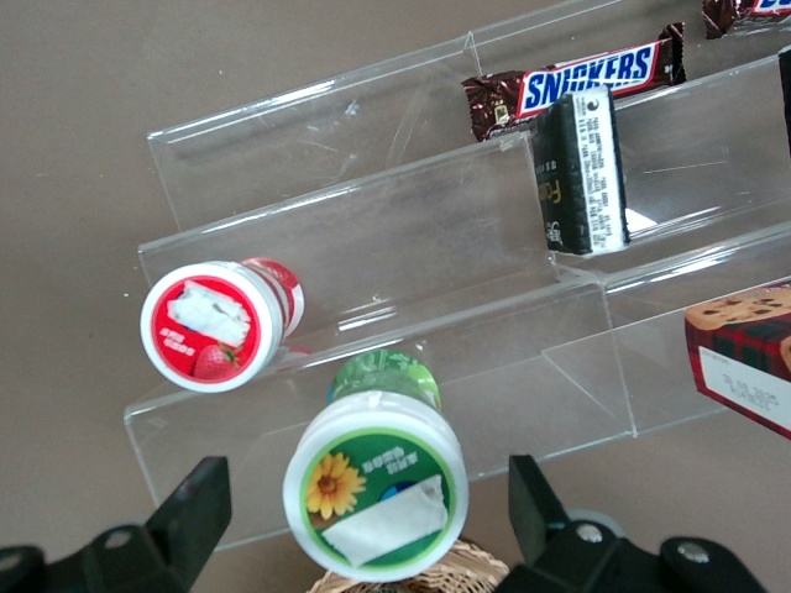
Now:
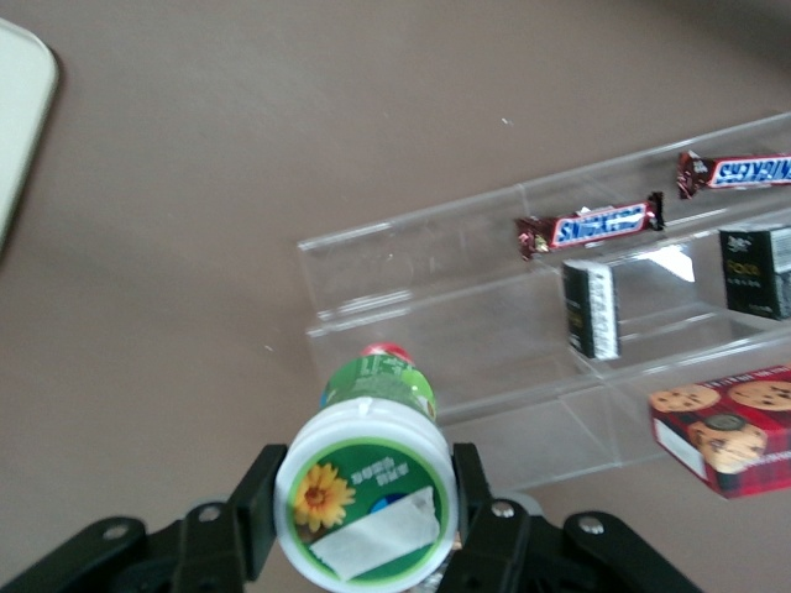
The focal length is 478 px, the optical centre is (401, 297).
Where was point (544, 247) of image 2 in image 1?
[506, 118]
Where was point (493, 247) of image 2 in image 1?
[436, 133]
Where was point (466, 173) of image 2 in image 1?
[392, 24]
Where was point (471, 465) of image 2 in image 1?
on the gripper
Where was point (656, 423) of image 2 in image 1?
[702, 353]
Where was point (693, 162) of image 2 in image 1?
out of view
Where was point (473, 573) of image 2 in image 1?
on the gripper
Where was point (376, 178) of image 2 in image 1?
[261, 34]
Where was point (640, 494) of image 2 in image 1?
[655, 484]
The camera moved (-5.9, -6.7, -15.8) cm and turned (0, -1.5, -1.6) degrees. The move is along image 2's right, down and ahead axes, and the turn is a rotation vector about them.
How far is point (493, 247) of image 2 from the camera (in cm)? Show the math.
Match in image 1: (436, 133)
Lens distortion: small
With the camera's turn undone = (436, 133) rotated by (0, 1.5, 1.6) degrees = (453, 134)
Shift in y = 134 - 247 = -113 px
Pixels from centre = 134 - 297 = -163 px
Depth = (focal length * move down - pixels from centre * move ahead) / shift = (478 * (-6.7) - (-163) * (-15.8)) / (-113) = (-3202.6 - 2575.4) / (-113) = -5778 / (-113) = 51.1 cm
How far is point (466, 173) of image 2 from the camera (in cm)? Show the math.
Match in image 1: (392, 24)
Lens distortion: small
With the camera's turn undone = (392, 24) rotated by (0, 1.5, 1.6) degrees = (412, 24)
Shift in y = 24 - 173 = -149 px
Pixels from centre = 24 - 297 = -273 px
Depth = (focal length * move down - pixels from centre * move ahead) / shift = (478 * (-6.7) - (-273) * (-15.8)) / (-149) = (-3202.6 - 4313.4) / (-149) = -7516 / (-149) = 50.4 cm
